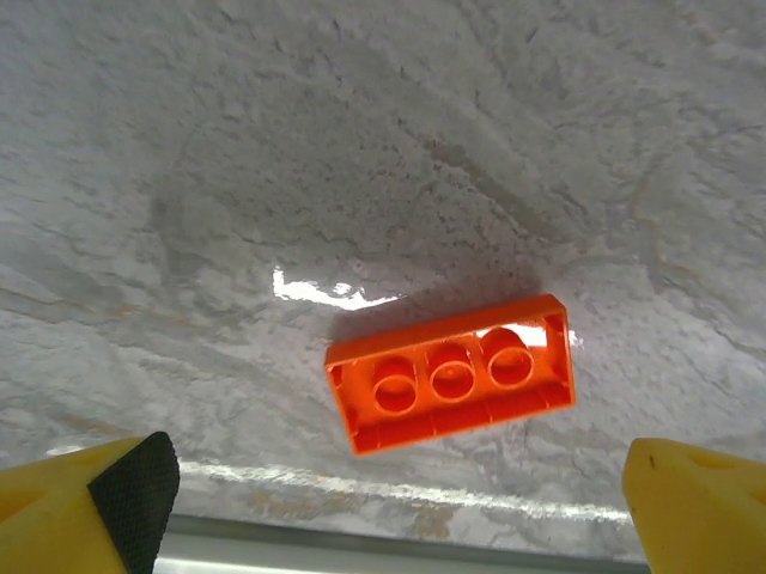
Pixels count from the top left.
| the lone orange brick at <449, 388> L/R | Right. |
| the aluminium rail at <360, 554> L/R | Left. |
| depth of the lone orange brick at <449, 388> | 5 in. |
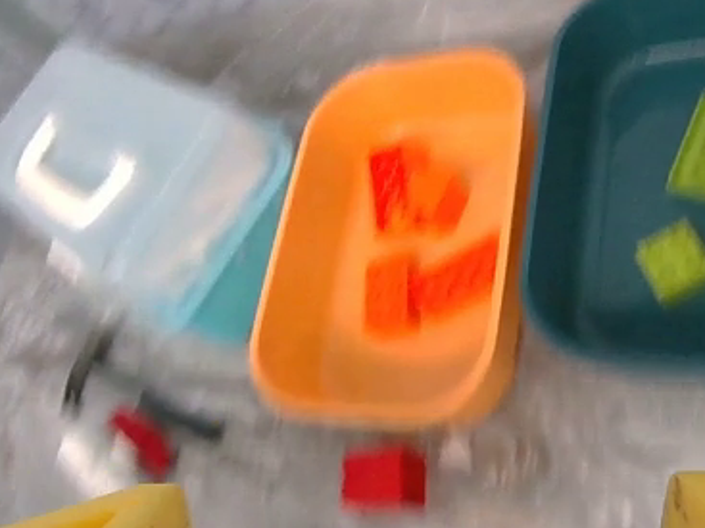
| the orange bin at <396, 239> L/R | Left. |
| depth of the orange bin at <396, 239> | 21 in. |
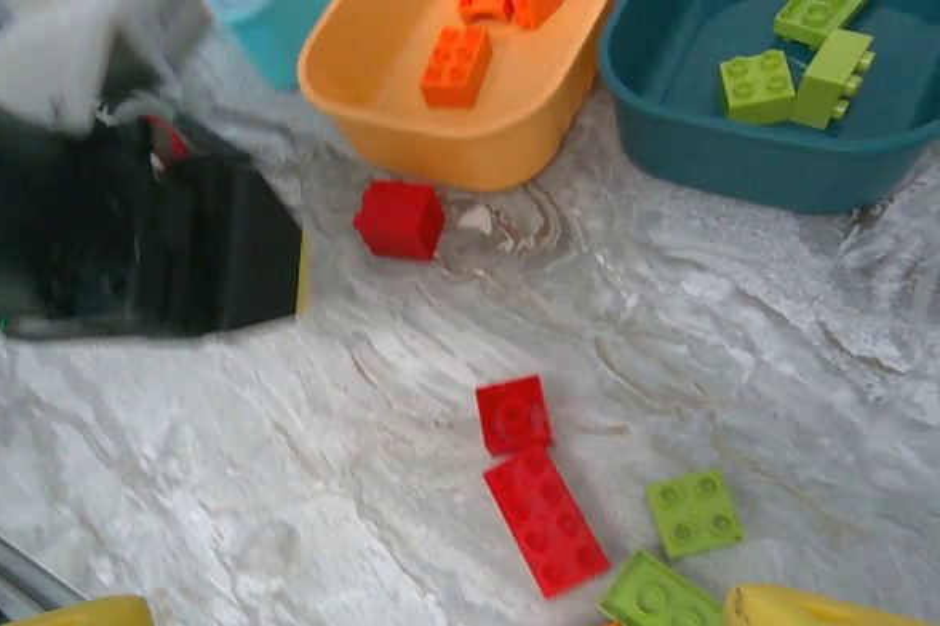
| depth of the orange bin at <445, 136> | 12 in. |
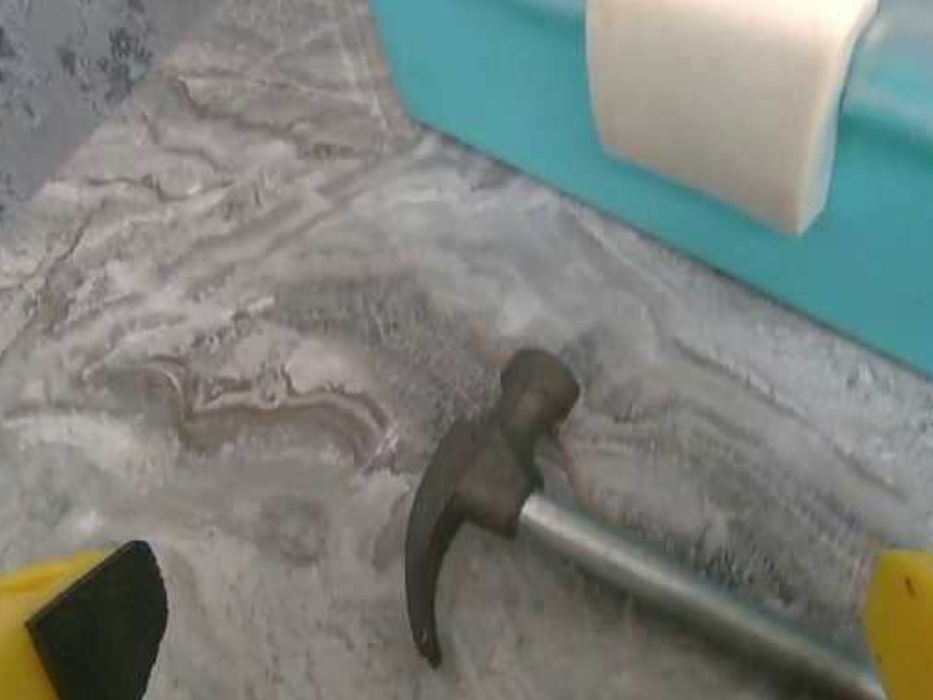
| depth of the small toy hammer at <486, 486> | 6 in. |
